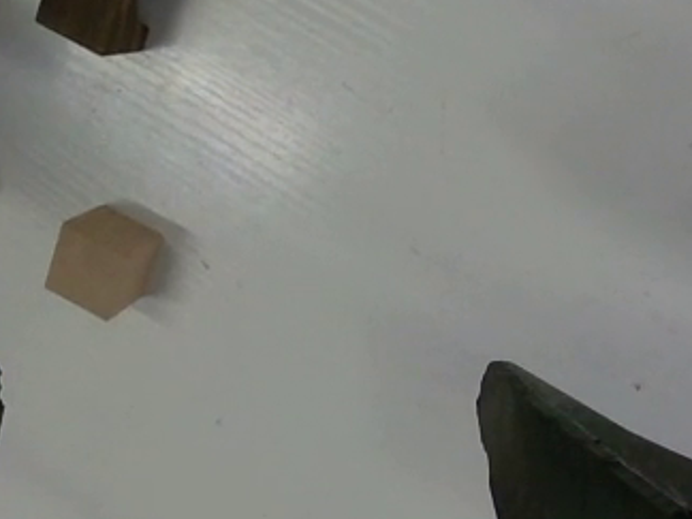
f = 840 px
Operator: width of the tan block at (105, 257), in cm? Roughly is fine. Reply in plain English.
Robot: Just about 4 centimetres.
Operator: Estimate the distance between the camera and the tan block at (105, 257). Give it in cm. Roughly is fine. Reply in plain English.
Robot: I'd estimate 31 centimetres.
